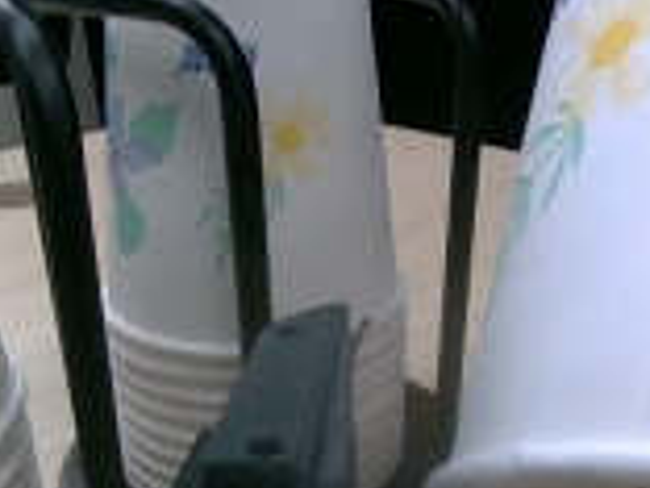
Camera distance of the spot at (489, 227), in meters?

~0.436 m.

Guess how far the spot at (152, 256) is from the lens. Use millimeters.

~192 mm.

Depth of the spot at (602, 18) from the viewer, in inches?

~4.0 in.

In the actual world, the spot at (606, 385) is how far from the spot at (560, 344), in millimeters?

~7 mm.

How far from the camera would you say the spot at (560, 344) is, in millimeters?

~86 mm.

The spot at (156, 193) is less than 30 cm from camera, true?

Yes.

